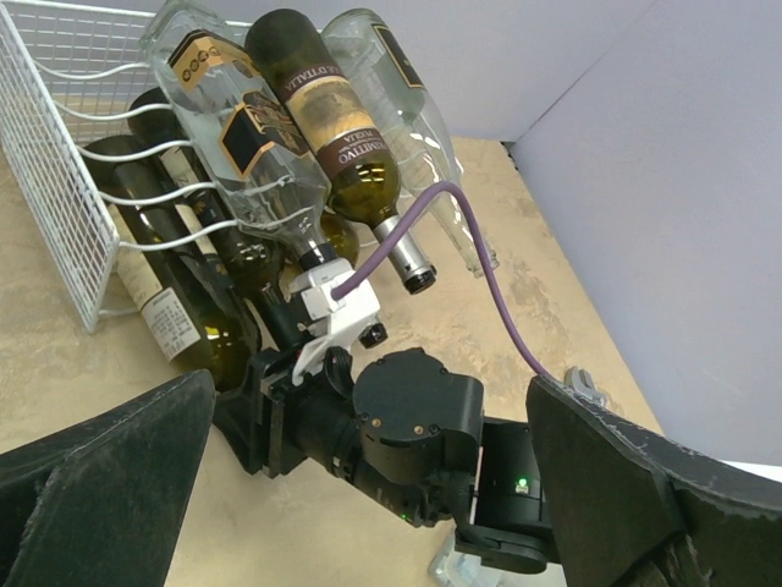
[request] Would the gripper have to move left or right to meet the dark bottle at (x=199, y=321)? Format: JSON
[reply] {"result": "left"}
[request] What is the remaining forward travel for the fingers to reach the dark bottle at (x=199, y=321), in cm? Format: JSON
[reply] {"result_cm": 17}
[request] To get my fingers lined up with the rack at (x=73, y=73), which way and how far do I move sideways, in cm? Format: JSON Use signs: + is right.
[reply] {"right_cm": -26}
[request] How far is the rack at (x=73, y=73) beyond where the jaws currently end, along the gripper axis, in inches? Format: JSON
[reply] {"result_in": 14}
